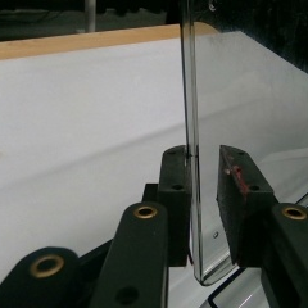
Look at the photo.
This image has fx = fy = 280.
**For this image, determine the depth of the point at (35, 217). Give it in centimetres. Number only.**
17.8

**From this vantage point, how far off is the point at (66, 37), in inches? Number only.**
14.2

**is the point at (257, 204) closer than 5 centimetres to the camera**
No

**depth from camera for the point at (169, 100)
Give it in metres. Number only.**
0.290

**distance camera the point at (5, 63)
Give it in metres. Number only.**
0.282

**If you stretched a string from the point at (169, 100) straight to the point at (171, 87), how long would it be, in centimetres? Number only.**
2.5

